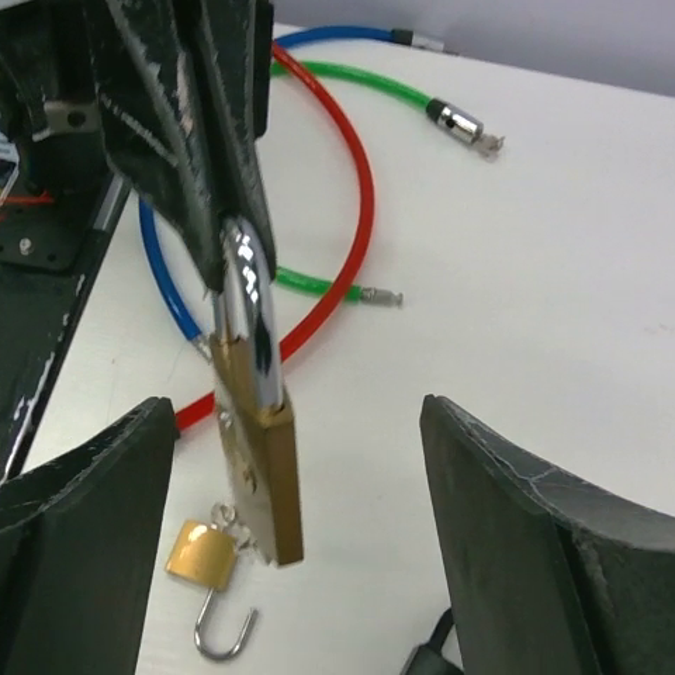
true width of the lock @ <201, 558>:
0.037 m.
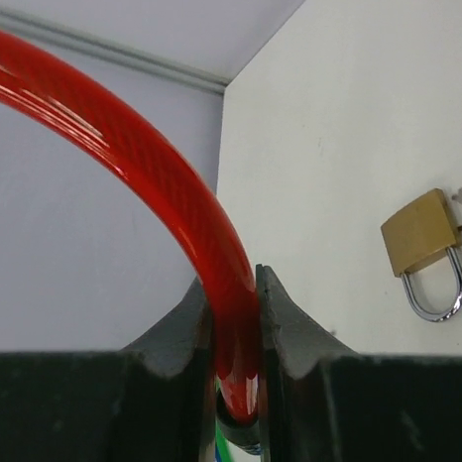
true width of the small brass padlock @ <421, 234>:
0.055 m.
